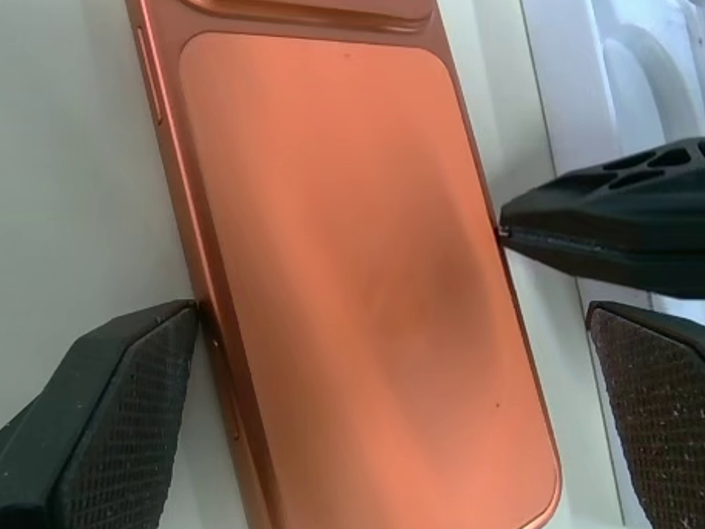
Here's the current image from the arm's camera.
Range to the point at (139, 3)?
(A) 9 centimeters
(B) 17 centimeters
A
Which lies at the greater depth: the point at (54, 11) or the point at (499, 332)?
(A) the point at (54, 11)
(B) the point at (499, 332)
B
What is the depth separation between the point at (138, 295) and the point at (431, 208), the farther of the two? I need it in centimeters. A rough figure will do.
3 centimeters.
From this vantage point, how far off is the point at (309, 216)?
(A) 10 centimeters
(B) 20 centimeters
A
